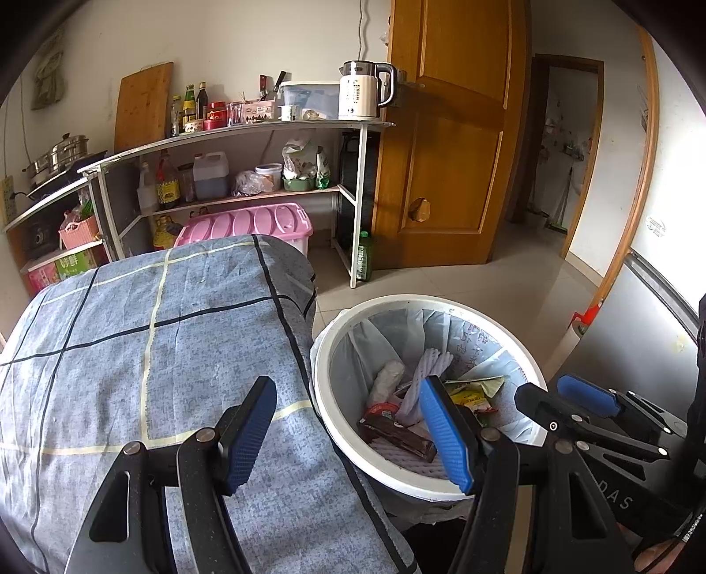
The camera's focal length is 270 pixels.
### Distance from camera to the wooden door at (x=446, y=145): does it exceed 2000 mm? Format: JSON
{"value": false}

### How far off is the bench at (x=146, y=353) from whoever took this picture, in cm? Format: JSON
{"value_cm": 23.5}

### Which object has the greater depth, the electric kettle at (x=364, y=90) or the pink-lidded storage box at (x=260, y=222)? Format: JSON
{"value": "pink-lidded storage box"}

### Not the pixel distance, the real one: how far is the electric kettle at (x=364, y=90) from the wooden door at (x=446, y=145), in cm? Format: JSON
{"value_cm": 52.3}

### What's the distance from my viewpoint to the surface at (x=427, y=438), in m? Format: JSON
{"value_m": 0.279}

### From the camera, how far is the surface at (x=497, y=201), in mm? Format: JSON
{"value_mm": 1268}

